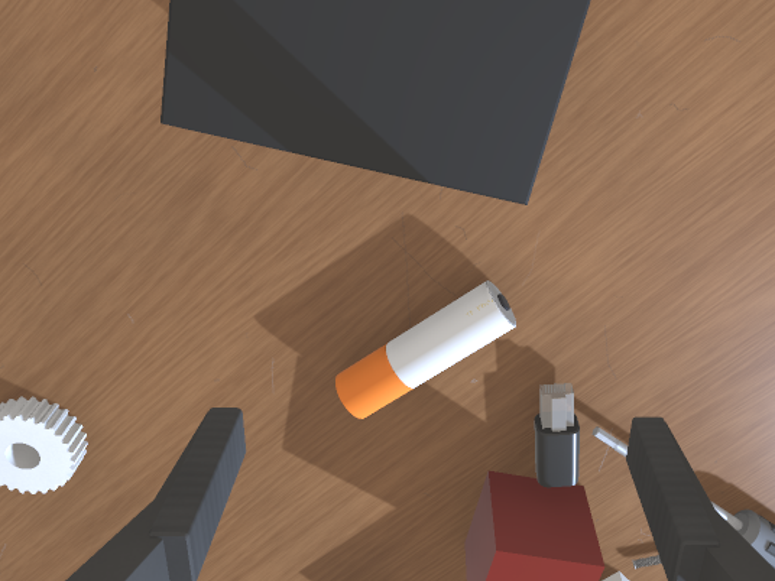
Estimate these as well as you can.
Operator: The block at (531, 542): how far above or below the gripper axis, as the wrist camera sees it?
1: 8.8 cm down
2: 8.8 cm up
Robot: 1
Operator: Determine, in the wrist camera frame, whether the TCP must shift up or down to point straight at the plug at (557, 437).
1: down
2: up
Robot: 1
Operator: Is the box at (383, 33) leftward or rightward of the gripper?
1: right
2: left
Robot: 2
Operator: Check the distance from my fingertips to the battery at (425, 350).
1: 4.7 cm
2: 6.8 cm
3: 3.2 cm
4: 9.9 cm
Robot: 2
